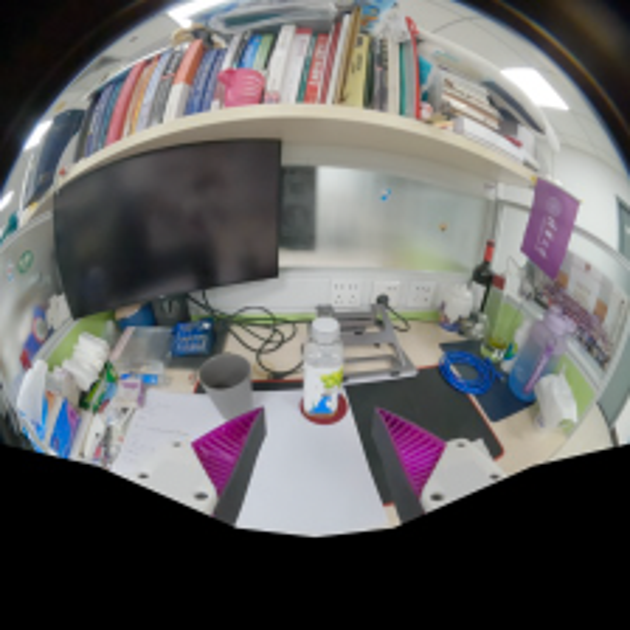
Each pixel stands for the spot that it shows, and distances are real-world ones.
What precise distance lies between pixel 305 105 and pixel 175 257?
0.38m

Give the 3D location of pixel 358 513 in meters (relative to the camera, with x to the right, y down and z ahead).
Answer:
(0.058, 0.275, 0.248)

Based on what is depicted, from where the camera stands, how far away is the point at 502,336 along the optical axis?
1.754ft

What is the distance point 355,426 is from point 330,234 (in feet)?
1.46

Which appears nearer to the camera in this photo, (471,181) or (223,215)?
(223,215)

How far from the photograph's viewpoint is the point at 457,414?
1.302ft

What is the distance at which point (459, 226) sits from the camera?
0.61 meters

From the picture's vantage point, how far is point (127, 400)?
0.35 metres

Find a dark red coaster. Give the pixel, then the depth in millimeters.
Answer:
(324,420), 398 millimeters

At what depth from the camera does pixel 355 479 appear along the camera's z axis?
0.30m

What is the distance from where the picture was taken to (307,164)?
1.626 ft

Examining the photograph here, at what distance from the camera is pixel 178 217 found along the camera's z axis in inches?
15.94

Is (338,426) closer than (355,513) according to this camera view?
No

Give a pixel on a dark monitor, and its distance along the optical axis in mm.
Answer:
(164, 226), 399 mm

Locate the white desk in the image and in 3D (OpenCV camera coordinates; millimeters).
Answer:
(316, 479), at (0, 244, 301)

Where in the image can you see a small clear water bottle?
[324, 369]

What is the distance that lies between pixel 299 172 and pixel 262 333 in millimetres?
413

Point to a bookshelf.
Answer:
[282, 71]

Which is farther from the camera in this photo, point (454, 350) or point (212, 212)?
point (454, 350)

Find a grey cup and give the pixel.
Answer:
(229, 386)

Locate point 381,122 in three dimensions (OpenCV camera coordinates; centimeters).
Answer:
(9.6, -28.4, 27.1)

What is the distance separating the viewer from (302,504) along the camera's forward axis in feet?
0.86

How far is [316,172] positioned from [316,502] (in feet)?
2.12
